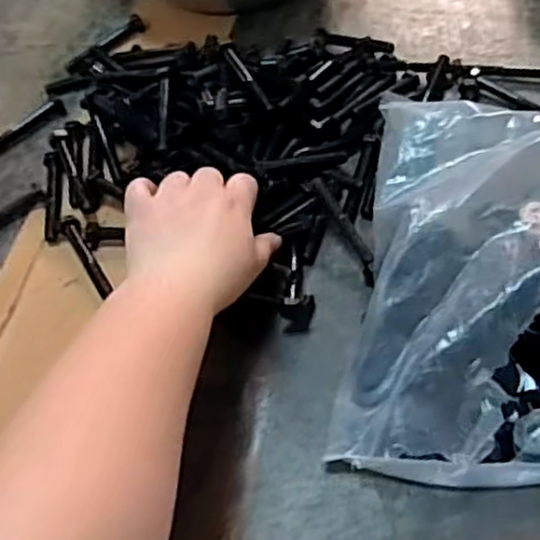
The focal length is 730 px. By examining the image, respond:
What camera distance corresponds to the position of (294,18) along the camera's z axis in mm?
672

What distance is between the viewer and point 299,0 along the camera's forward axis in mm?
677

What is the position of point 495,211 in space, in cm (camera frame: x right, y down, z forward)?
(14.5, -3.8, 45.1)

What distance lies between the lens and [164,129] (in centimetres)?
56.1

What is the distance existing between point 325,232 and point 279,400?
0.132 metres

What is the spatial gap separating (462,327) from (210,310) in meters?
0.146

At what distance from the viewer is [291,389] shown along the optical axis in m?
0.471

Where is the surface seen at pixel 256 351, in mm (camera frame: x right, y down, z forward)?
(-6, 53, 492)

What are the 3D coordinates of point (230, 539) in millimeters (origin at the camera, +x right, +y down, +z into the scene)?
(-19, 151, 428)

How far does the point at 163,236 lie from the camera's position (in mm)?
429

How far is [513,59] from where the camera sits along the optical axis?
60.9 cm

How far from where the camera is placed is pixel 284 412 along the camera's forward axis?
0.463 metres

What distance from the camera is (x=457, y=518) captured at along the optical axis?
0.411m

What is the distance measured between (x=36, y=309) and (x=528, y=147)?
35.4 cm

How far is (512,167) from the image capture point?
457 millimetres
